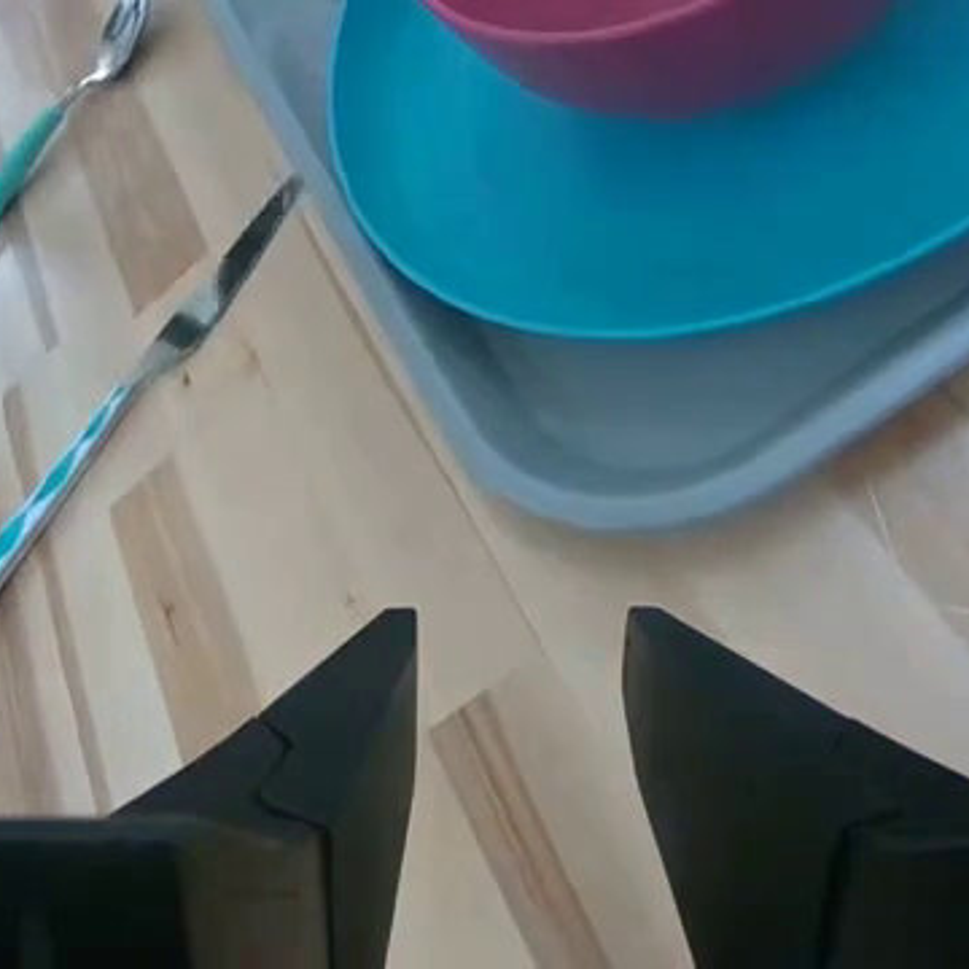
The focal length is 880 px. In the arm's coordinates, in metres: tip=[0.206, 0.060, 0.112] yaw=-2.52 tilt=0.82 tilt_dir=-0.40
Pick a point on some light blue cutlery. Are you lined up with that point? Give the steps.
Light blue cutlery: at (192, 324)
Spot straight below the gripper: (736, 706)
Offset right in the picture ≈ -0.203 m
Offset up in the picture ≈ 0.163 m
Picture right, in the arm's axes = (cos(yaw), sin(yaw)) = (cos(-2.52), sin(-2.52)) = (-0.813, -0.582)
Picture up, in the arm's axes = (-sin(yaw), cos(yaw)) = (0.582, -0.813)
Move = offset right × picture right + offset up × picture up = -0.203 × (-0.813, -0.582) + 0.163 × (0.582, -0.813) = (0.260, -0.014) m
Goal = tip + move = (0.206, 0.060) + (0.260, -0.014) = (0.466, 0.046) m
Distance to move = √(0.260² + (-0.014)²) = 0.260 m
Lined up (within 0.02 m)? 0.260 ≥ 0.02, so no
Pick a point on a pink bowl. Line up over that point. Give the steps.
Pink bowl: at (658, 57)
Spot straight below the gripper: (736, 706)
Offset right in the picture ≈ 0.011 m (measured in the arm's xy plane; from this camera angle, the point appears left of the landing spot)
Offset up in the picture ≈ 0.139 m
Picture right, in the arm's axes = (cos(yaw), sin(yaw)) = (cos(-2.52), sin(-2.52)) = (-0.813, -0.582)
Picture up, in the arm's axes = (-sin(yaw), cos(yaw)) = (0.582, -0.813)
Move = offset right × picture right + offset up × picture up = 0.011 × (-0.813, -0.582) + 0.139 × (0.582, -0.813) = (0.072, -0.119) m
Goal = tip + move = (0.206, 0.060) + (0.072, -0.119) = (0.278, -0.059) m
Distance to move = √(0.072² + (-0.119)²) = 0.139 m
Lined up already (within 0.02 m)? 0.139 ≥ 0.02, so no
